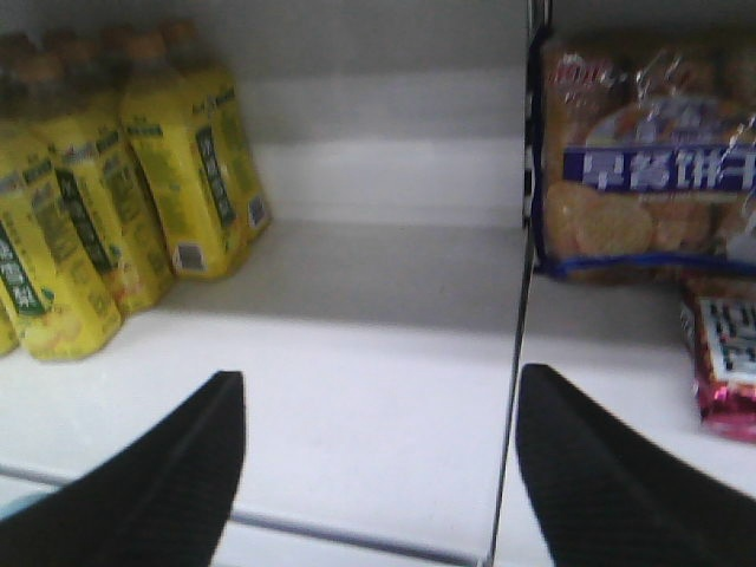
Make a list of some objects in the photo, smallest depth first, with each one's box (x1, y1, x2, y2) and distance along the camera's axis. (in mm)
biscuit package: [680, 276, 756, 442]; 335 mm
biscuit package: [533, 32, 756, 280]; 394 mm
yellow bottle: [0, 125, 120, 360]; 420 mm
yellow bottle: [20, 54, 172, 314]; 451 mm
yellow bottle: [120, 33, 247, 279]; 499 mm
yellow bottle: [161, 19, 271, 241]; 506 mm

